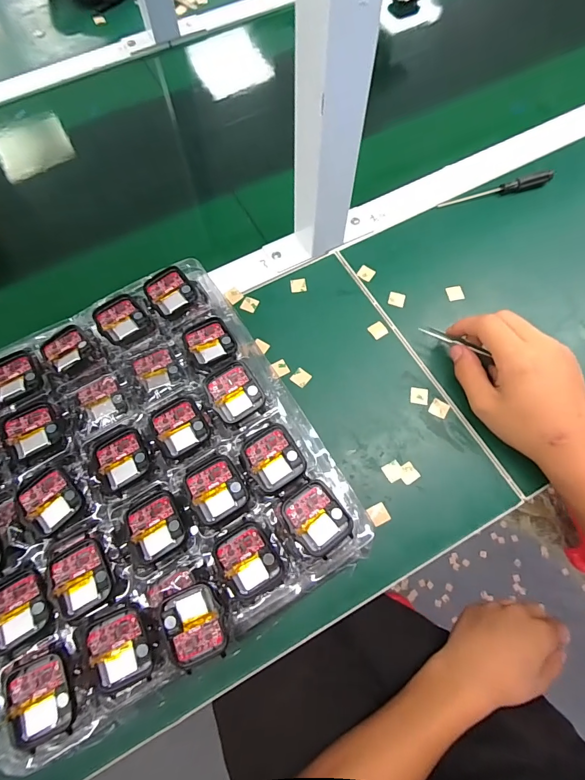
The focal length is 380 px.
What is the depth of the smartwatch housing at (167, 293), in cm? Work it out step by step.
Opposite edges: (156, 274), (184, 312)
Physical size parallel to the image plane: about 4.1 cm
Apparent size = sqrt((184 - 156)^2 + (312 - 274)^2) = 47 px
Distance = focal length * physical size / apparent size = 380 * 4.1 / 47 = 33.1 cm
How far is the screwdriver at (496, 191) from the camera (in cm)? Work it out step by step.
Opposite edges: (437, 208), (554, 174)
Physical size parallel to the image plane: about 13.7 cm
Apparent size = sqrt((554 - 437)^2 + (208 - 174)^2) = 122 px
Distance = focal length * physical size / apparent size = 380 * 13.7 / 122 = 42.7 cm
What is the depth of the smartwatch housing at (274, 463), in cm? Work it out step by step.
Opposite edges: (257, 435), (289, 483)
Physical size parallel to the image plane: about 4.1 cm
Apparent size = sqrt((289 - 257)^2 + (483 - 435)^2) = 58 px
Distance = focal length * physical size / apparent size = 380 * 4.1 / 58 = 26.9 cm
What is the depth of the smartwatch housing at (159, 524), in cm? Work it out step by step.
Opposite edges: (141, 503), (171, 552)
Physical size parallel to the image plane: about 4.0 cm
Apparent size = sqrt((171 - 141)^2 + (552 - 503)^2) = 57 px
Distance = focal length * physical size / apparent size = 380 * 4.0 / 57 = 26.7 cm
